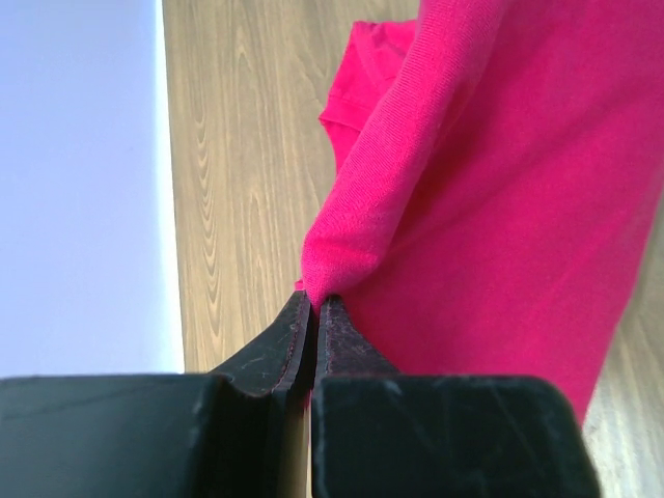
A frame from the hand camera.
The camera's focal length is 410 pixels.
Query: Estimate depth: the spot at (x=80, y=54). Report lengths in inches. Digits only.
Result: 17.3
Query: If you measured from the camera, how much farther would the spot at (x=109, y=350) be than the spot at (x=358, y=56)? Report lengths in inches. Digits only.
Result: 4.4
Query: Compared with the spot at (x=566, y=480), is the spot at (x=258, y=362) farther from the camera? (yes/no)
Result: Yes.
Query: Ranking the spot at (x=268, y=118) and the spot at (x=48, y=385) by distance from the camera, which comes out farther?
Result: spot at (x=268, y=118)
